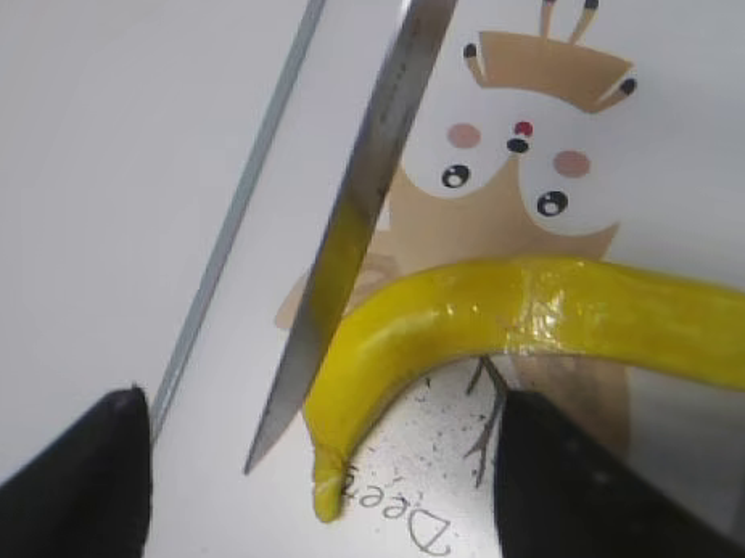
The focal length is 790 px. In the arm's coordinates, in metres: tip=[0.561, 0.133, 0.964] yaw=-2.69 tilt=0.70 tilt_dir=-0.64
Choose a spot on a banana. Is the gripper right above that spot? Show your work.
Banana: at (712, 335)
Spot straight below the gripper: (497, 448)
Offset right in the image ≈ 0.071 m
Offset up in the image ≈ 0.036 m
Image right, in the arm's axes = (cos(yaw), sin(yaw)) = (cos(-2.69), sin(-2.69)) = (-0.900, -0.436)
Image up, in the arm's axes = (-sin(yaw), cos(yaw)) = (0.436, -0.900)
Move = offset right × image right + offset up × image up = 0.071 × (-0.900, -0.436) + 0.036 × (0.436, -0.900) = (-0.048, -0.063) m
Target = tip + move = (0.561, 0.133) + (-0.048, -0.063) = (0.513, 0.070) m
Distance to move = √((-0.048)² + (-0.063)²) = 0.079 m
Lined up (within 0.02 m)? 0.079 ≥ 0.02, so no
